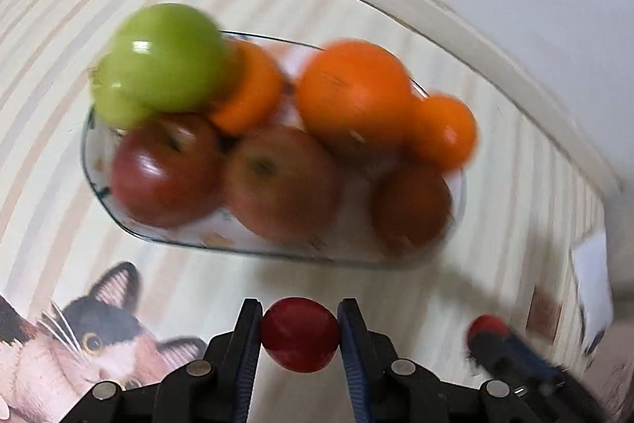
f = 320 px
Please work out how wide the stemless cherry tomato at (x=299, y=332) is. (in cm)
Probably around 3.0 centimeters.

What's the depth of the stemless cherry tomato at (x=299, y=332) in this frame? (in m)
Maybe 0.110 meters.

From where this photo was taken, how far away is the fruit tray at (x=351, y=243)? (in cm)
The camera is 20.4 centimeters from the fruit tray at (x=351, y=243).

